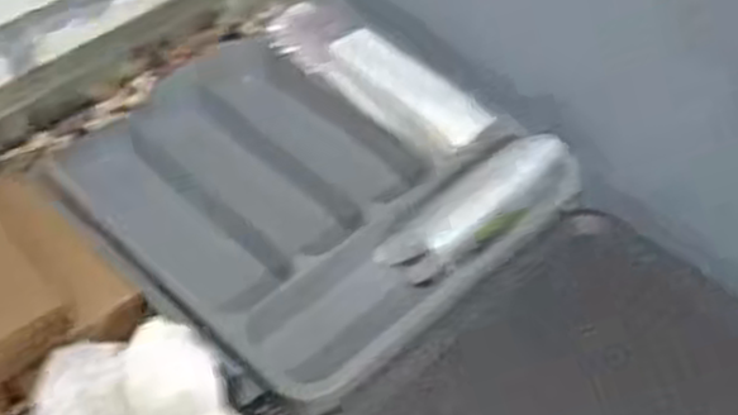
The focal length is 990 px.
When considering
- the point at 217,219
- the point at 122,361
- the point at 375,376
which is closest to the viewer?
the point at 122,361

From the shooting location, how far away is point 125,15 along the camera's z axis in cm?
86.0

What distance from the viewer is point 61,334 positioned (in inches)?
26.93

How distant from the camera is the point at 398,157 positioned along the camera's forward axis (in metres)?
0.824

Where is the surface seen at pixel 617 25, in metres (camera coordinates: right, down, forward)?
(0.197, -0.144, 0.789)

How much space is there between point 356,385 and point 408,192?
17.0 cm

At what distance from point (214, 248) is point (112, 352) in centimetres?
15.4

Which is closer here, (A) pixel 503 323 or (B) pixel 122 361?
(B) pixel 122 361

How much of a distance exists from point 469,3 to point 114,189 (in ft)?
1.138

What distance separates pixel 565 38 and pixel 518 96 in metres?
0.069

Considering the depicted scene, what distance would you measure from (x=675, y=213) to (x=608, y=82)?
0.118m

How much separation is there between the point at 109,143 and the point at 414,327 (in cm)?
30.3

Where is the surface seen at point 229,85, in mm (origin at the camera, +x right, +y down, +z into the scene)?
(-123, -108, 878)

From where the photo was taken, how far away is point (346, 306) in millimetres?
732

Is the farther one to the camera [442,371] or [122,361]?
[442,371]

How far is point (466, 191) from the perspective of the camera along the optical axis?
77.6 centimetres

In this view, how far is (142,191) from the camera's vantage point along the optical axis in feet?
2.627

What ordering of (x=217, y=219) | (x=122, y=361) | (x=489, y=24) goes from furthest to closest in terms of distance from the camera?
(x=489, y=24) → (x=217, y=219) → (x=122, y=361)

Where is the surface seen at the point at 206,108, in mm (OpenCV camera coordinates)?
(-142, -87, 867)

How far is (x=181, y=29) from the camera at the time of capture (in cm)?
90.3

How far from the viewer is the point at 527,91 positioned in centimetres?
86.4

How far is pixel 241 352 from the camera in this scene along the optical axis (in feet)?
2.277

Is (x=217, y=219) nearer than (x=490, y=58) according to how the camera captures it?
Yes
